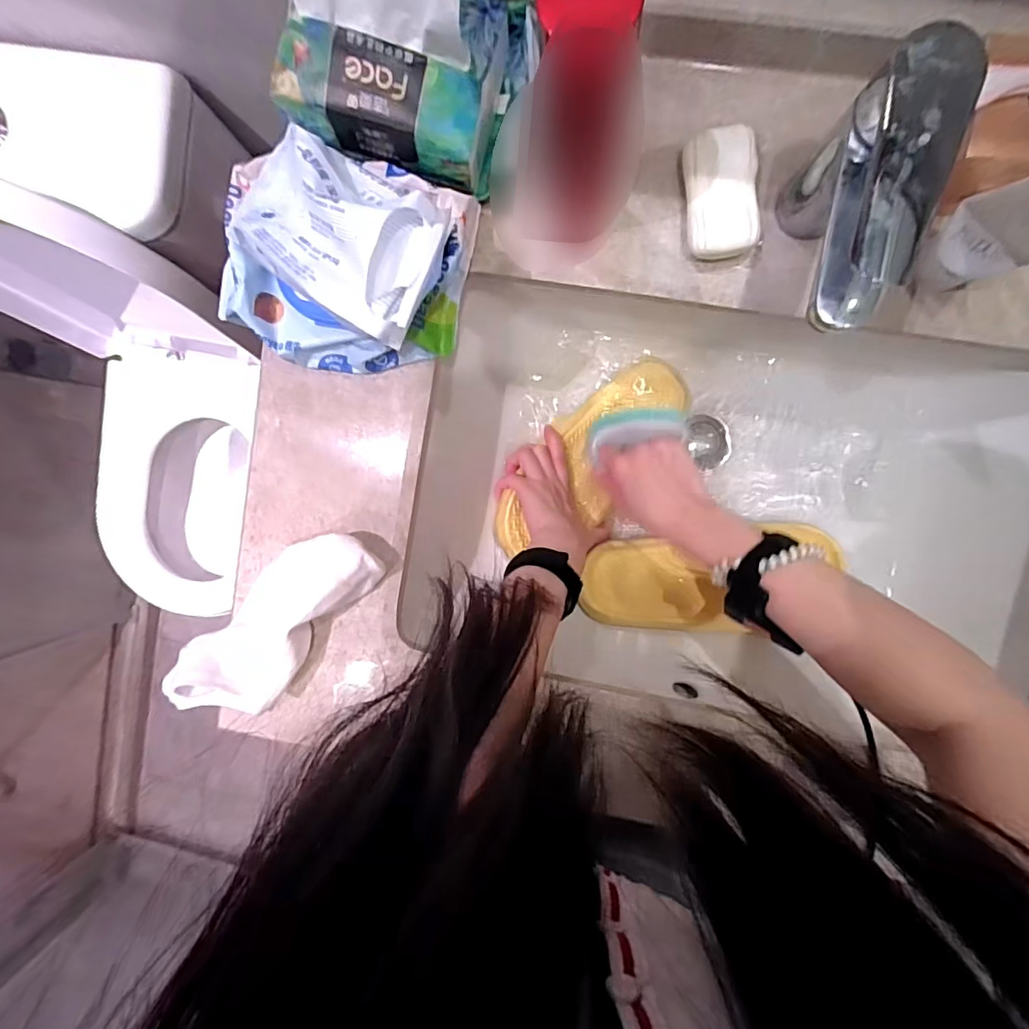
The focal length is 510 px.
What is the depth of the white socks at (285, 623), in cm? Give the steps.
Opposite edges: (182, 710), (356, 537)
Real size ≈ 19.9 cm
Apparent size = √((356 − 182)² + (710 − 537)²) = 245 px
Depth = focal length × real size ÷ apparent size = 510 × 19.9 ÷ 245 = 41.4 cm
